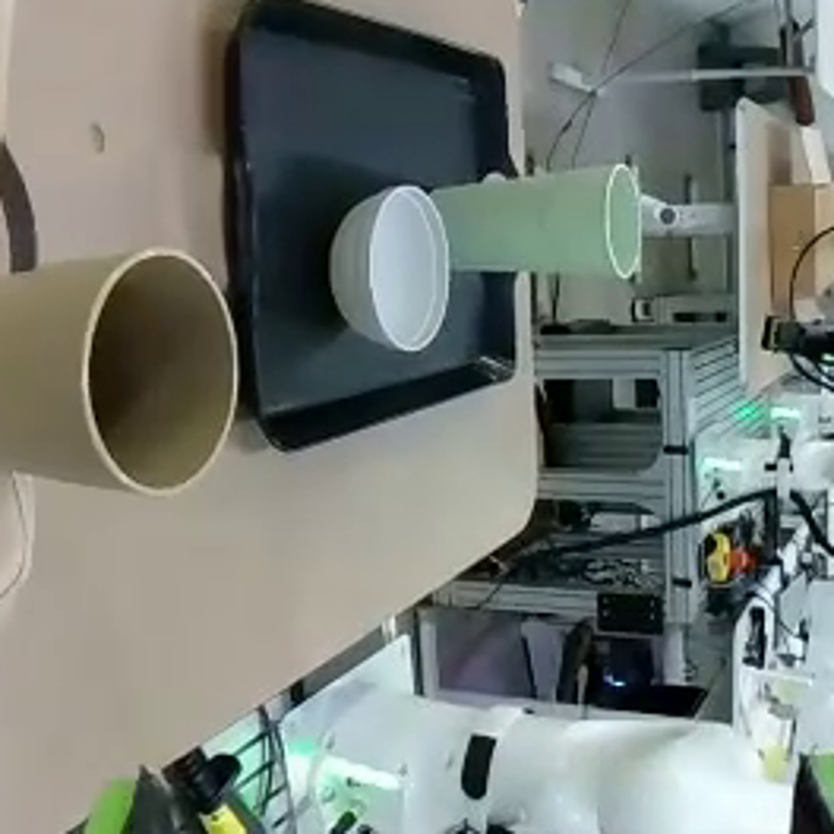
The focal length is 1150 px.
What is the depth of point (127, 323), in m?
0.432
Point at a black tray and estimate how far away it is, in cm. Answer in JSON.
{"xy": [349, 108], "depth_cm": 78.9}
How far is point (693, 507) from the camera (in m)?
2.496
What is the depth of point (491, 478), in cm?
105.2
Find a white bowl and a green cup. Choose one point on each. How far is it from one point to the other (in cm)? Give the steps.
White bowl: pixel (390, 251), depth ≈ 76.1 cm
Green cup: pixel (573, 219), depth ≈ 82.7 cm
Difference across the image ≈ 12.9 cm
Depth difference = 82.7 - 76.1 = 6.6 cm
Distance = √(difference across the image² + depth difference²) = √(12.9² + 6.6²) = 14.5 cm
